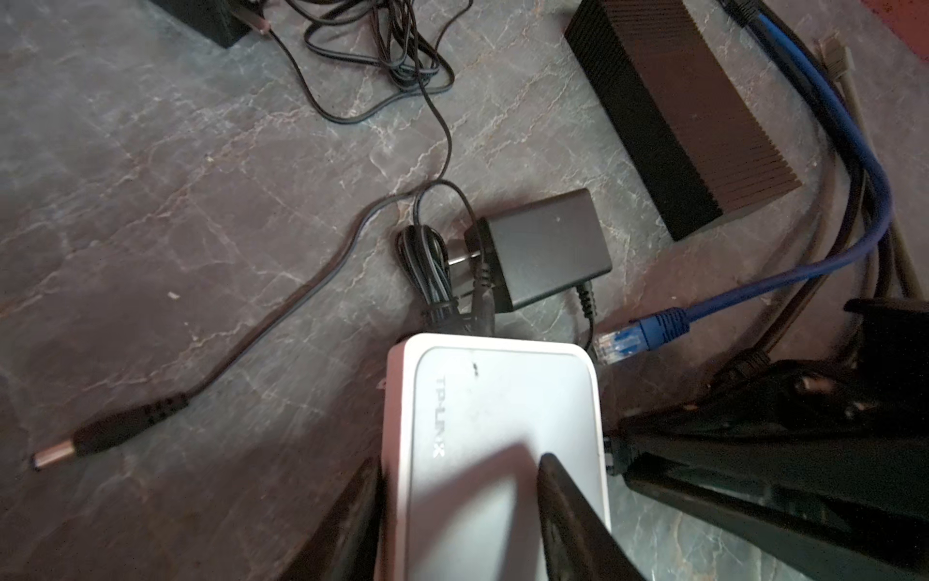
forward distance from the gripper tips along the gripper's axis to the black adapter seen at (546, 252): 5.8 cm.
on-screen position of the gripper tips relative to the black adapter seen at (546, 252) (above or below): Below.
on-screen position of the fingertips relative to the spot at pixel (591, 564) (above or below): Above.
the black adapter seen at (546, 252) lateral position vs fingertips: Right: 3.5 cm.
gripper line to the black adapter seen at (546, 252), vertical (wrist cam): Up: 4.2 cm.
